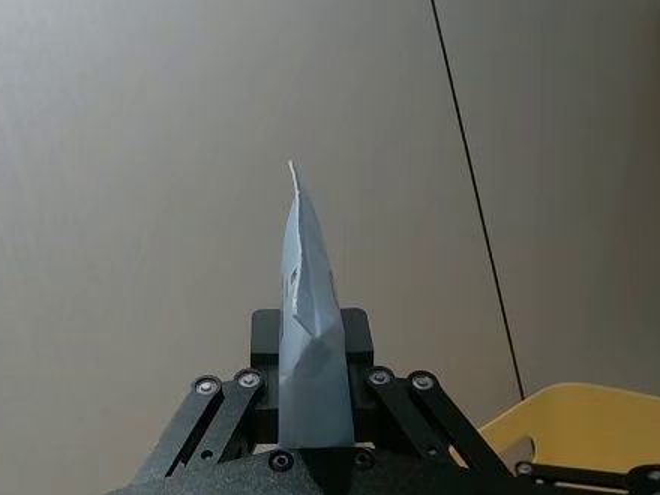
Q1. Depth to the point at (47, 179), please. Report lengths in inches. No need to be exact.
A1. 15 inches.

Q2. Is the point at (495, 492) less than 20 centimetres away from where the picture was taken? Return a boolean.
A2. True

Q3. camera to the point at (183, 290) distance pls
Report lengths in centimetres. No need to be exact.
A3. 42 centimetres.

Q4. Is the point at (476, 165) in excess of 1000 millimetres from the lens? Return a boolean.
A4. False

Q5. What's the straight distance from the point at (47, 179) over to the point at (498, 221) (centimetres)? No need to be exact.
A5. 43 centimetres.

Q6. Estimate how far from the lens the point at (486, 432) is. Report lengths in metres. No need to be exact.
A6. 0.56 metres.

